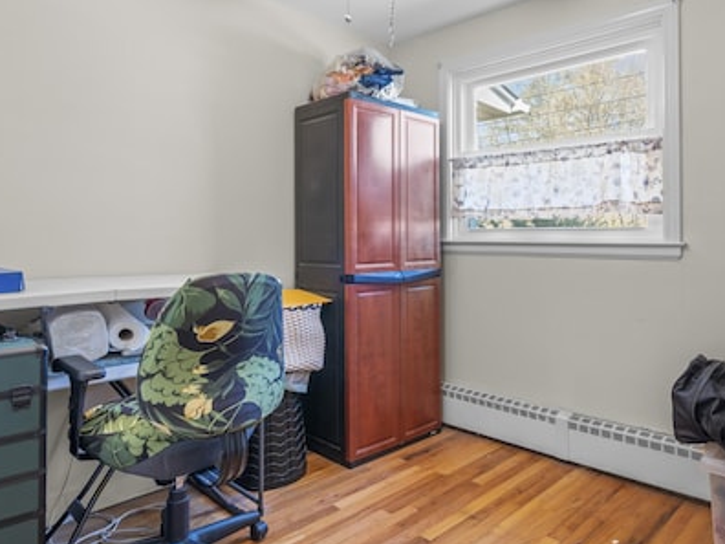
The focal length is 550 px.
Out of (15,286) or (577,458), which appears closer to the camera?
(15,286)

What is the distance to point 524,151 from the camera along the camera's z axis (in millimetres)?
2859

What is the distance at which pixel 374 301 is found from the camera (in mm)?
2852

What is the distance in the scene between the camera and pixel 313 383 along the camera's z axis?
9.77 ft

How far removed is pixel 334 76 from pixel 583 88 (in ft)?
4.28

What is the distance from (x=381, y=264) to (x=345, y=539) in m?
1.29

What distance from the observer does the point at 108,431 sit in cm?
168

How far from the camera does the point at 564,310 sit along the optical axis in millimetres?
2719

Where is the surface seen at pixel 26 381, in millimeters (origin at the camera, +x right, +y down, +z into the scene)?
(-915, 297, 1625)

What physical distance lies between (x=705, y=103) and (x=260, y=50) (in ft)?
7.15

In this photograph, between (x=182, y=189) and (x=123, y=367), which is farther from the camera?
(x=182, y=189)

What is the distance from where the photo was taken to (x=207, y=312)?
5.17 feet

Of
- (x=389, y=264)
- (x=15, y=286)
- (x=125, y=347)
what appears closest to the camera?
(x=15, y=286)

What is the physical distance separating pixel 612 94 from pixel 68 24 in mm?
2451

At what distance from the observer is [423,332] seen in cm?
311

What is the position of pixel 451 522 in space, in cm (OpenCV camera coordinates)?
(36, 99, 221)

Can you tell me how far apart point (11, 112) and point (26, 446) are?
1.29m

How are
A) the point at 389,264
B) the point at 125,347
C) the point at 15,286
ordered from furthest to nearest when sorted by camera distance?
the point at 389,264 > the point at 125,347 > the point at 15,286

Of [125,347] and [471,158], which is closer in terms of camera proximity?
[125,347]

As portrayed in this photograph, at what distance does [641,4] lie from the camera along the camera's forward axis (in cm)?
235

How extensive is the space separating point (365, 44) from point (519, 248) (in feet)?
5.40

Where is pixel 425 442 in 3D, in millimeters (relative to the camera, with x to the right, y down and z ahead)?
(363, 939, 3078)

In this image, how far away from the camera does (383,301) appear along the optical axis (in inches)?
114
